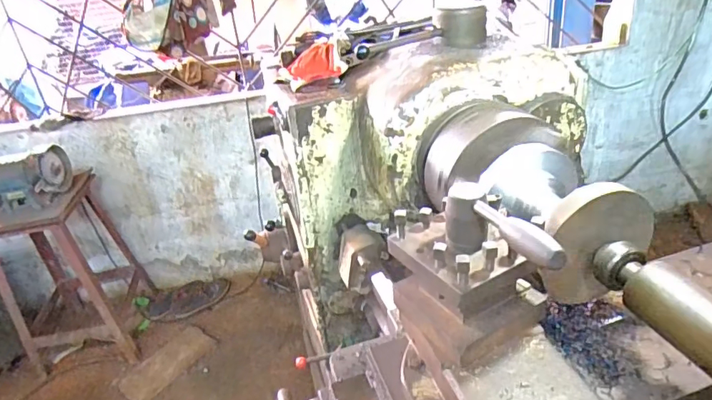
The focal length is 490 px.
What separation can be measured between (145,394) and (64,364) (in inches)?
19.54

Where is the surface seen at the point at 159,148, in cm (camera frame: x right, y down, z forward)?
(-83.5, -21.7, 208.4)

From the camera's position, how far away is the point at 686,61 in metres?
2.194

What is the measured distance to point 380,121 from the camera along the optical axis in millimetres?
891

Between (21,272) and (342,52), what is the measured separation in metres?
1.987

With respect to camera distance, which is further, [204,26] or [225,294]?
[225,294]

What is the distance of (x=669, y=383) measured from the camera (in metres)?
0.601

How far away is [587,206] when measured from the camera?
0.599 m

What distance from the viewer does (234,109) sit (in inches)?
79.61

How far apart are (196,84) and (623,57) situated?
2035 millimetres

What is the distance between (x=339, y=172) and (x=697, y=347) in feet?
2.329

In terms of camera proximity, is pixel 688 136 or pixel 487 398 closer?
pixel 487 398

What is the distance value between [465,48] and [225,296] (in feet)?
5.896

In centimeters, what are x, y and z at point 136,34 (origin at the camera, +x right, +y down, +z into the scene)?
(-80.5, -60.8, 179.9)

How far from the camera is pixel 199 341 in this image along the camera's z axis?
2.122 meters

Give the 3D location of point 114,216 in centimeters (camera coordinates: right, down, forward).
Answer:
(-107.0, 7.1, 217.3)

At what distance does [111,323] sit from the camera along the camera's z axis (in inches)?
78.44

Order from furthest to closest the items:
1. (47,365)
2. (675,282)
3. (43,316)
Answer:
(43,316) > (47,365) > (675,282)

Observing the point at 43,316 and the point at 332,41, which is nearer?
the point at 332,41

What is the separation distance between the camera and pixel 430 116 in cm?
86.5

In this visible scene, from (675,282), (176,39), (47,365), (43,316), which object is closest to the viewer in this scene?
(675,282)

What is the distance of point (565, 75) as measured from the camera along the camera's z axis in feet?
3.022

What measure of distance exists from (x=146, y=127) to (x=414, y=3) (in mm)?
1252
